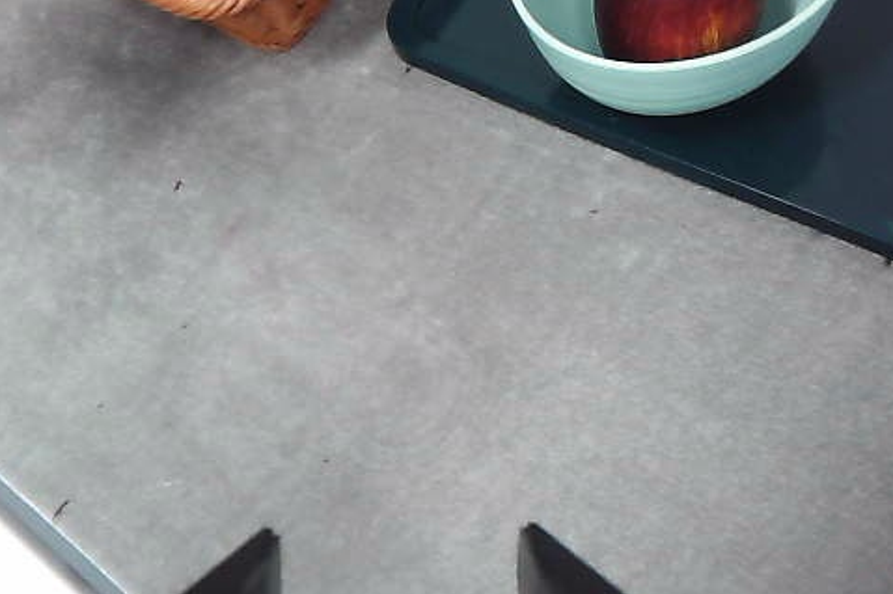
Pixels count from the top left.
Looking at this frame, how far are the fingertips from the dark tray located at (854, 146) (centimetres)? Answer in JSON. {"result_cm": 26.9}
